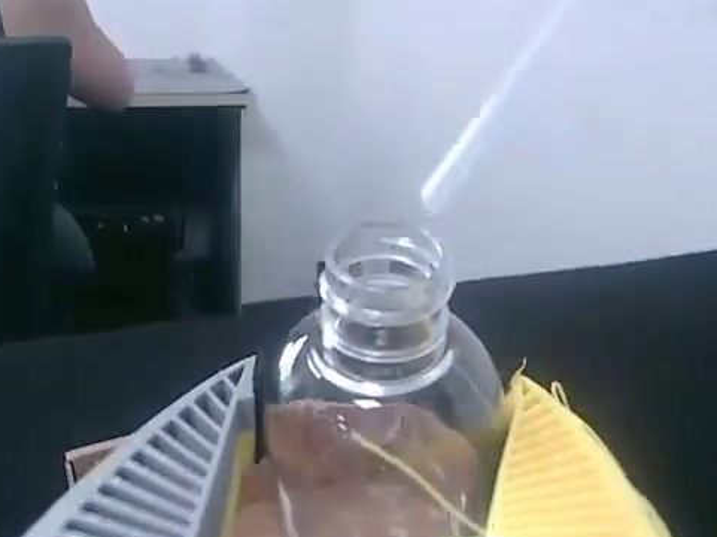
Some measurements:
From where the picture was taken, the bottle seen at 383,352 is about 11.0 cm away.
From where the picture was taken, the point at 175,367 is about 43.8 cm away.
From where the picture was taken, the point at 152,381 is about 42.4 cm away.
